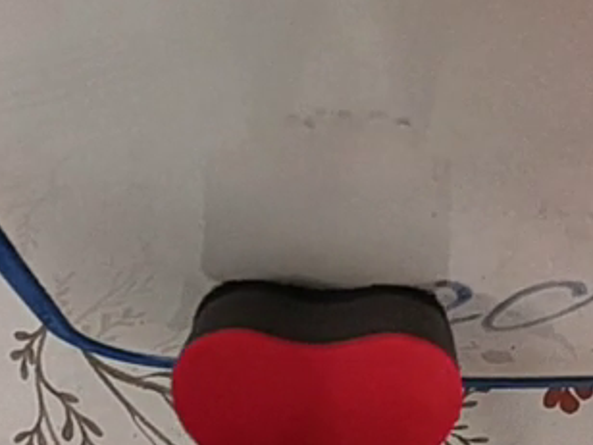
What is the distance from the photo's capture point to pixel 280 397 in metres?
0.082

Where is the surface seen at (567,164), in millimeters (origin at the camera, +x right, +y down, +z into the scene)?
(28, -5, 63)

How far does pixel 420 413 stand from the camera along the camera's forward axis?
8.2cm

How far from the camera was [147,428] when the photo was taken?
6.53 inches

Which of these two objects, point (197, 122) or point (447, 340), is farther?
point (447, 340)

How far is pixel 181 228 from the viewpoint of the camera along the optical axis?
7.9 cm

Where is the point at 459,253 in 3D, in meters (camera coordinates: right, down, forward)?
(0.020, 0.004, 0.080)

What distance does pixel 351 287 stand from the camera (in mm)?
90

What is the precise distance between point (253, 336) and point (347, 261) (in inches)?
0.60

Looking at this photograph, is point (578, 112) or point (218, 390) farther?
point (218, 390)

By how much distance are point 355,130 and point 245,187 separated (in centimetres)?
1.5

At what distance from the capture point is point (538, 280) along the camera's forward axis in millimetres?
87

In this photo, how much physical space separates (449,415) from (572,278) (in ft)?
0.083

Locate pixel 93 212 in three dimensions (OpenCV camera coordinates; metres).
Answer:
(-0.025, -0.001, 0.078)

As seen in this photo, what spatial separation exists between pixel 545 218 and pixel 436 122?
0.023m

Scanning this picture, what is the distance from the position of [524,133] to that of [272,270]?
4.0 cm

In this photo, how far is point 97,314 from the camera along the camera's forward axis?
10.8 centimetres

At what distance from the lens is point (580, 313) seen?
0.097 metres

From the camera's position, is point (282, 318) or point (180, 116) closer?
point (180, 116)

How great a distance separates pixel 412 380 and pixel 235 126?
40 mm

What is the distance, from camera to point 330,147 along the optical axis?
6.3 cm
